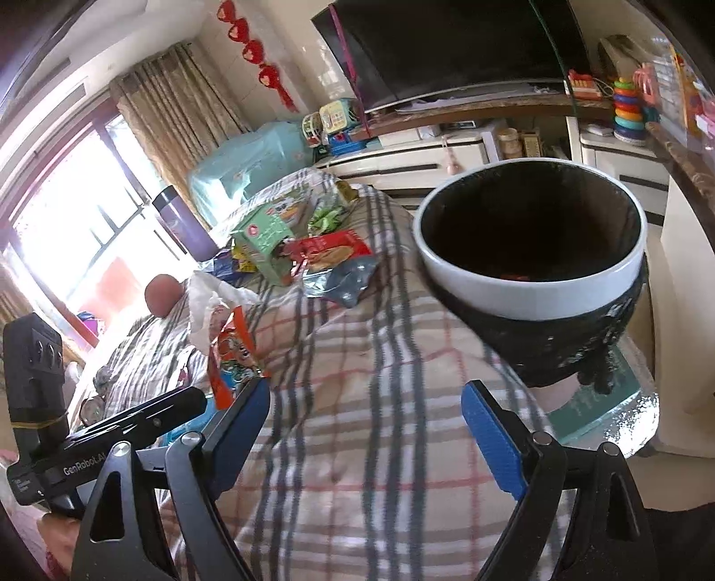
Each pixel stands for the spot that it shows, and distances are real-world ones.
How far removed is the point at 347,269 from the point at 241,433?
14.5 centimetres

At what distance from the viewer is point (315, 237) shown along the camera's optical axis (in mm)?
246

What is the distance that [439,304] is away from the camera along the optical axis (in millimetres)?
180

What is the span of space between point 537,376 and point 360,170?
58.49 inches

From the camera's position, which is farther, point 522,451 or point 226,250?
point 226,250

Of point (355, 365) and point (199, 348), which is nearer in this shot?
point (355, 365)

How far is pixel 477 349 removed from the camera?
15.9cm

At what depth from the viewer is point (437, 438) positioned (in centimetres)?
12.2

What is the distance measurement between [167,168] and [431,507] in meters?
2.63

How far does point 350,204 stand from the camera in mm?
344

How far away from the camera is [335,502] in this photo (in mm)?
121

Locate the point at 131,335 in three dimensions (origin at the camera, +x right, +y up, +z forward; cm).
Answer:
(-56.9, -7.1, 49.3)

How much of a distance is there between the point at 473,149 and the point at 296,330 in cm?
106.7

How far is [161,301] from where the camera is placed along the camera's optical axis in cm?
43.7

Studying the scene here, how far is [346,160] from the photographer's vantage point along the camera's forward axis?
1388 millimetres

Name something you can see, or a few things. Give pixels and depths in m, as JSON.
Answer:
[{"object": "bin", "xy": [532, 286], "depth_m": 0.125}]

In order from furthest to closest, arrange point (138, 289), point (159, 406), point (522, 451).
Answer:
point (138, 289), point (159, 406), point (522, 451)

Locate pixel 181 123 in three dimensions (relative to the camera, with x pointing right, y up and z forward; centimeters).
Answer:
(-158.9, 160.1, 159.8)
